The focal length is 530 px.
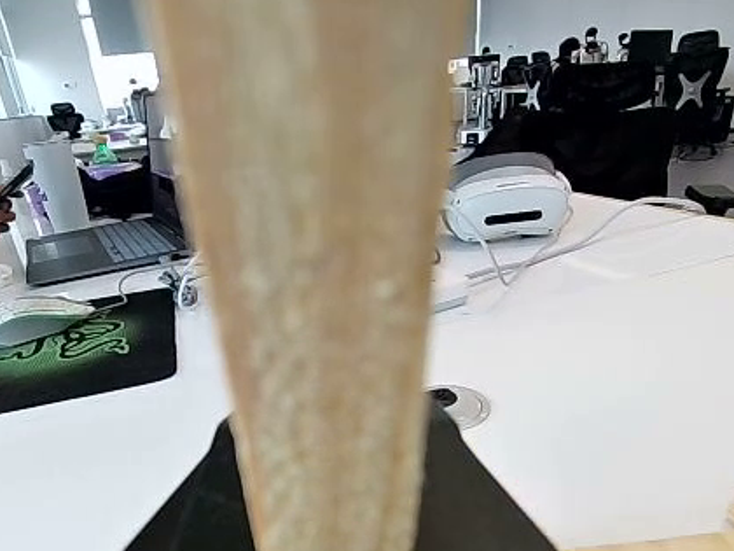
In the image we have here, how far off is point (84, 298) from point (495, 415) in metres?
0.56

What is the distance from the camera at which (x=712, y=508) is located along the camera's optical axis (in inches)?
10.75

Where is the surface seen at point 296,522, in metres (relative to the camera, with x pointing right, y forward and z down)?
(-0.007, 0.049, 0.024)

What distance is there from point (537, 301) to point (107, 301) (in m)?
0.51

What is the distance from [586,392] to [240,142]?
399mm

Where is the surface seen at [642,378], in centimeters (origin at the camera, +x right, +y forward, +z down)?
(20.5, 40.1, 7.8)

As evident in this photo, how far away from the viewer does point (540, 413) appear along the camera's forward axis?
0.36 meters

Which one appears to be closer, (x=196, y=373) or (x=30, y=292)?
(x=196, y=373)

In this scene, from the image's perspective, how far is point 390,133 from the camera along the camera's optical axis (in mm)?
38

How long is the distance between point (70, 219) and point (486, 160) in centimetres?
81.7

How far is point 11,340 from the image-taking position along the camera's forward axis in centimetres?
54.6

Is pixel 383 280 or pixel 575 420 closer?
pixel 383 280

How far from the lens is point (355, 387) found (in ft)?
0.14

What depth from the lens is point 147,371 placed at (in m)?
0.47

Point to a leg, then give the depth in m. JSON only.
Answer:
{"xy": [304, 254], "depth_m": 0.040}

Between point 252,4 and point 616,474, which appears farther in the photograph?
point 616,474

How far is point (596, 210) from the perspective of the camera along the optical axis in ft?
2.90

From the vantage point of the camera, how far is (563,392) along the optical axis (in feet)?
1.27
